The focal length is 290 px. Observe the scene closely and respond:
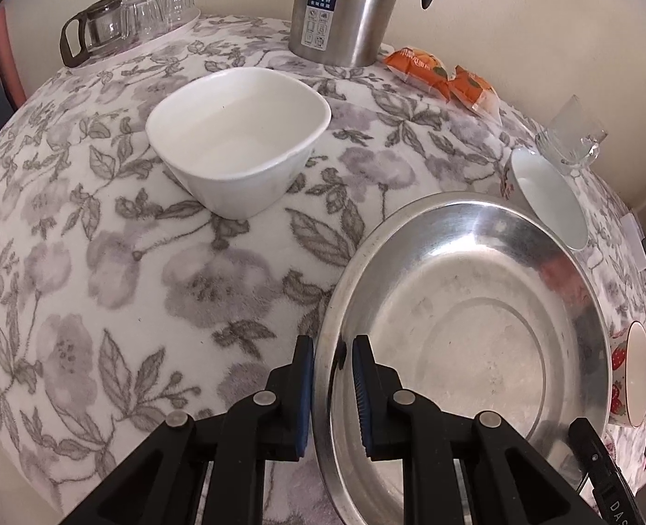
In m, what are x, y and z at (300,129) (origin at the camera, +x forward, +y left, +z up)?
(0.186, 0.017, 0.094)

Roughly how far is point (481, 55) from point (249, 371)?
567 millimetres

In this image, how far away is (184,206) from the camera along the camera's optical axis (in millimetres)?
189

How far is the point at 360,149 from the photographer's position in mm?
238

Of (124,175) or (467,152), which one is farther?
(467,152)

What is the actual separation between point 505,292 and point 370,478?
14.4 centimetres

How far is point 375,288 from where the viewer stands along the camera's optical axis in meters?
0.14

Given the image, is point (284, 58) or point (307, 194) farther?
point (284, 58)

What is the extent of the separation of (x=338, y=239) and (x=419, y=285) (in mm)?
66

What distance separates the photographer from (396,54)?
279 mm

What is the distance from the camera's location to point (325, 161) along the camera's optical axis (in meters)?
0.23

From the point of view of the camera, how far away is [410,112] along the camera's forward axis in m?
0.27

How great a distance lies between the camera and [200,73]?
264 mm

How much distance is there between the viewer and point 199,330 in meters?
0.16

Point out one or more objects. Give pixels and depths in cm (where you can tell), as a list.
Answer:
- strawberry-patterned bowl (632,379)
- glass mug (572,138)
- steel thermos jug (340,3)
- white square bowl (238,138): 21.9 cm
- glass pot (105,27)
- wide steel dish (470,323): 15.5 cm

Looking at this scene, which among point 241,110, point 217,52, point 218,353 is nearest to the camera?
point 218,353

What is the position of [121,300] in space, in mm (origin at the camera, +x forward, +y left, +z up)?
(154, 135, -24)

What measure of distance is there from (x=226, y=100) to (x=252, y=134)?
4.0cm
